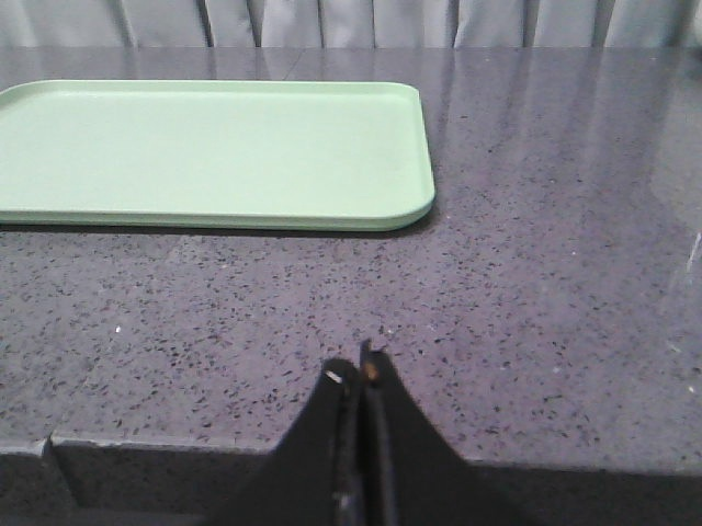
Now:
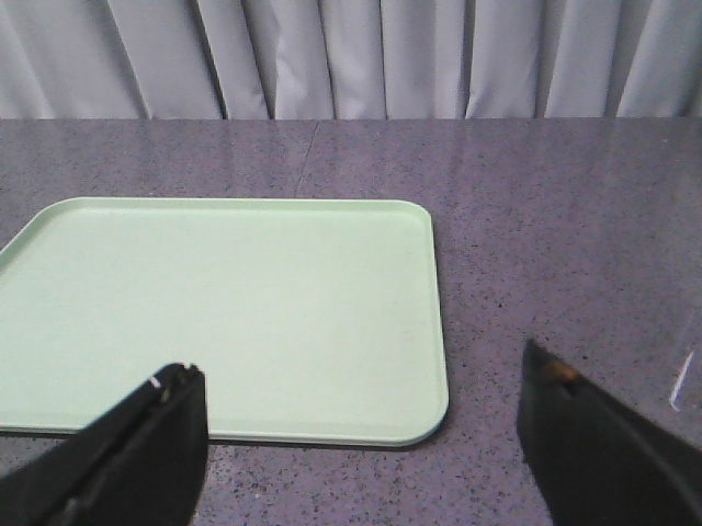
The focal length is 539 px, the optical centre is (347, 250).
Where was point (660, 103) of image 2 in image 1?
[647, 31]
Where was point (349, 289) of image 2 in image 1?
[332, 139]
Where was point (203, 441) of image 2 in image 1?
on the gripper
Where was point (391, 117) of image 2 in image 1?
[379, 46]
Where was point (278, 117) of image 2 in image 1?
[264, 45]
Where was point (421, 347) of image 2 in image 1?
[407, 174]
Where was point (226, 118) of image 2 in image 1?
[211, 46]
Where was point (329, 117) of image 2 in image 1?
[316, 45]
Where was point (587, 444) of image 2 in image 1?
on the gripper
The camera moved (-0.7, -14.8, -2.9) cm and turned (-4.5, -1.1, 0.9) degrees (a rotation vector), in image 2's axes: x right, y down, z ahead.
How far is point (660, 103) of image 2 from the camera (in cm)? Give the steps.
Match in image 1: (647, 31)
Lens distortion: small
Corrected for the turn = (647, 31) rotated by (4.5, 1.1, -0.9) degrees = (668, -28)
Parallax in y = -28 − 103 = -131 px
Pixels from centre = -28 − 250 = -278 px
Depth = (focal length × move down − pixels from centre × move ahead) / parallax = (539 × (-14.8) − (-278) × (-2.9)) / (-131) = (-7977.2 − 806.2) / (-131) = -8783.4 / (-131) = 67.0 cm
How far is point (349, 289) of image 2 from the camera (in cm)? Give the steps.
Match in image 1: (332, 139)
Lens distortion: small
Corrected for the turn = (332, 139) rotated by (4.5, 1.1, -0.9) degrees = (340, 94)
Parallax in y = 94 − 289 = -195 px
Pixels from centre = 94 − 250 = -156 px
Depth = (focal length × move down − pixels from centre × move ahead) / parallax = (539 × (-14.8) − (-156) × (-2.9)) / (-195) = (-7977.2 − 452.4) / (-195) = -8429.6 / (-195) = 43.2 cm
